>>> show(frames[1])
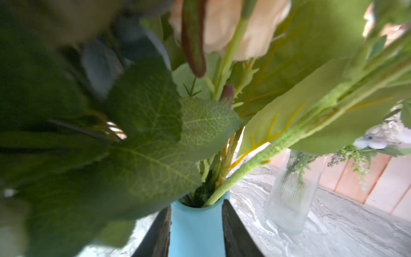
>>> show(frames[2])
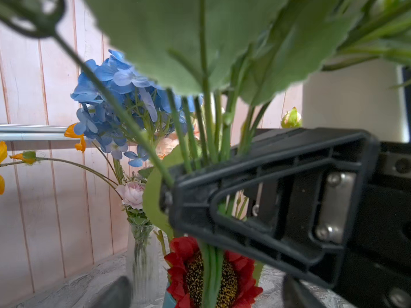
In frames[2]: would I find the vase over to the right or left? left
